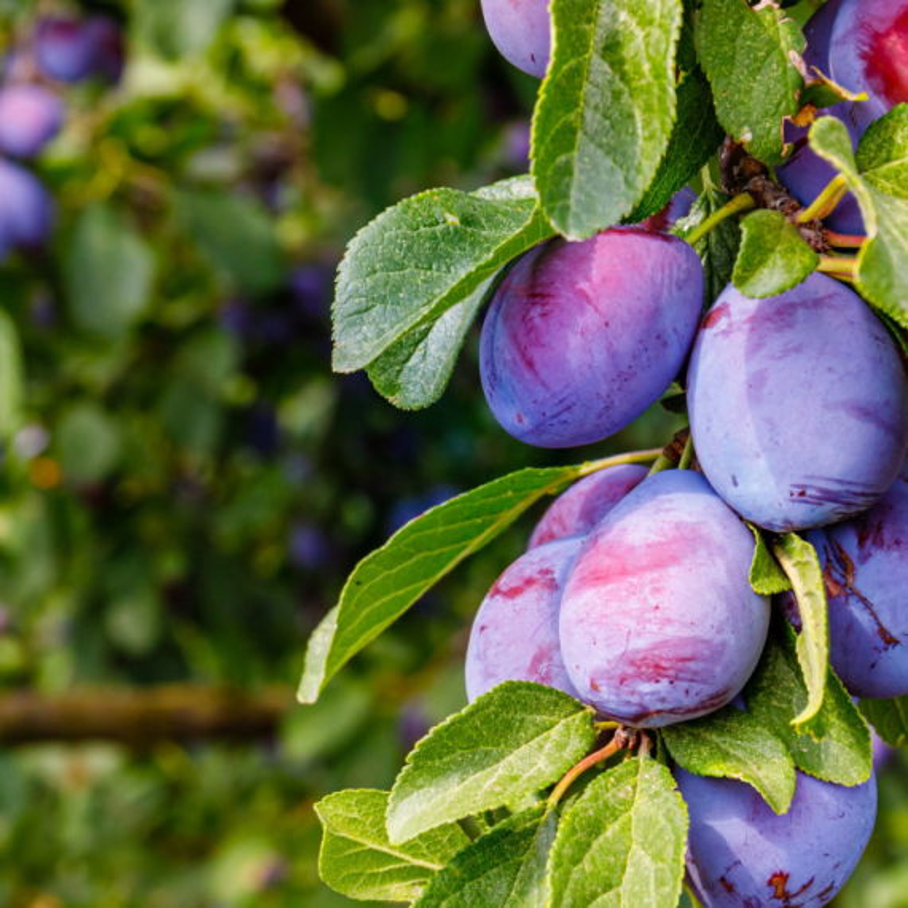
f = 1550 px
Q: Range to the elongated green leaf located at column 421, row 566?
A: 27.0 cm
